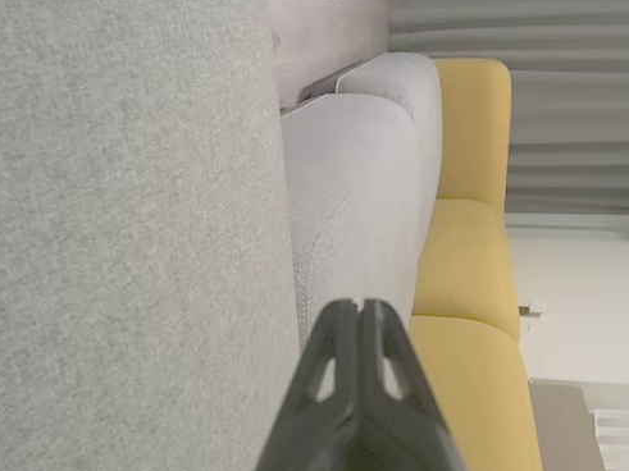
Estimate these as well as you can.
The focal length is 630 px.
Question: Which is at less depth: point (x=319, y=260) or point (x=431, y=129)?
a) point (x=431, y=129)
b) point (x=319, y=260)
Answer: b

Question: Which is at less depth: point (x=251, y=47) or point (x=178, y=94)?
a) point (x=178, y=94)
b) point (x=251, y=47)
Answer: a

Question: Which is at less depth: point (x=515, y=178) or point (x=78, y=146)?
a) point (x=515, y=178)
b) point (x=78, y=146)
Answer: b

